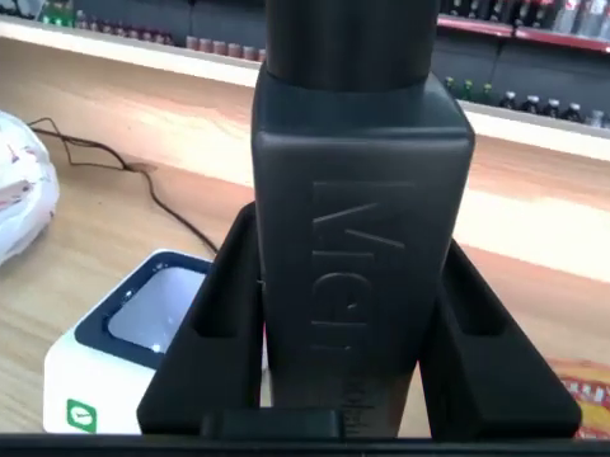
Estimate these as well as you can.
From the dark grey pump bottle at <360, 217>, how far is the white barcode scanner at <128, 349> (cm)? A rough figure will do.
19 centimeters
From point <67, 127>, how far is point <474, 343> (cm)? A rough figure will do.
75 centimeters
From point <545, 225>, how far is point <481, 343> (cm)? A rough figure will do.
49 centimeters
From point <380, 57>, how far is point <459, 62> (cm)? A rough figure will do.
193 centimeters
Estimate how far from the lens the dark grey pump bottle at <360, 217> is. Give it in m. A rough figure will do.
0.07 meters
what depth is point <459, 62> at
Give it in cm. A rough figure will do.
175 centimeters
